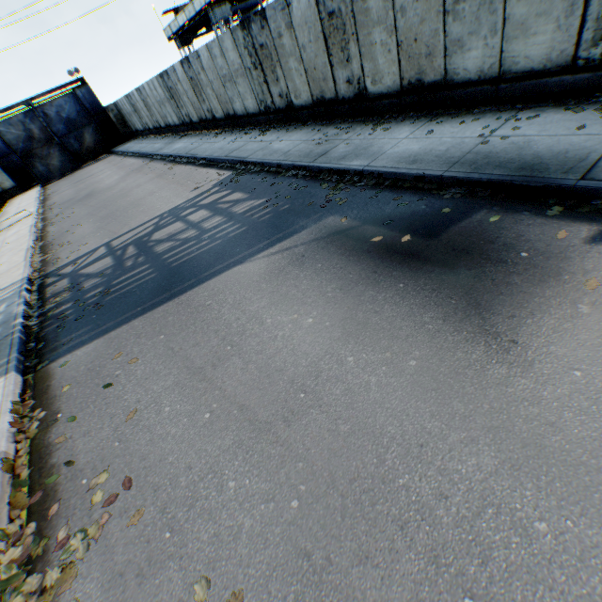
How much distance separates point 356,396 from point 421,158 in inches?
203

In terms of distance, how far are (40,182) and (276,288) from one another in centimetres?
3815

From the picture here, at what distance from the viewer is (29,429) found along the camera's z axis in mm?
4336

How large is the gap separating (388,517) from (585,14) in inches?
312

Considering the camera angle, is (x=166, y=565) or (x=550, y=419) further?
(x=166, y=565)

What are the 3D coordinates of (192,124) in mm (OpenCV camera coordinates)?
(-7038, -11426, 19500)

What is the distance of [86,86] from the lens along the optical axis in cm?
2962

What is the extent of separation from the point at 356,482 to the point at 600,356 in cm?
235

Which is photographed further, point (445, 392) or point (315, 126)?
point (315, 126)

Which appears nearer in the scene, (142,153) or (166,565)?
(166,565)

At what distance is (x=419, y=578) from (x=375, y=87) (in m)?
10.2

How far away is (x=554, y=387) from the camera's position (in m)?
2.52

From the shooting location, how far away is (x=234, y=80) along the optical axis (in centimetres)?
1314

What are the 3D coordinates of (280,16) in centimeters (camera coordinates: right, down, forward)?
(-63, -880, 931)

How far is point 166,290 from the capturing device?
600 centimetres

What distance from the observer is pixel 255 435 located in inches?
122

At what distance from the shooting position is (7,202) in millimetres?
29219

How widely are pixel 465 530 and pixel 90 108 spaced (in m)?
41.9

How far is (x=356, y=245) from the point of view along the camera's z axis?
493 centimetres

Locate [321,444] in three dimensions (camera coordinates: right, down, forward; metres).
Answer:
(0.19, 1.34, 2.82)

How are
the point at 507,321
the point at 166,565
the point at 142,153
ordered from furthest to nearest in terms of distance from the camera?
the point at 142,153 > the point at 507,321 > the point at 166,565

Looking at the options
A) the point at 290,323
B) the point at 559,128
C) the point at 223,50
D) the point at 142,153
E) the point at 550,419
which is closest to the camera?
the point at 550,419

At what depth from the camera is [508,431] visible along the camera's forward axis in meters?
2.41
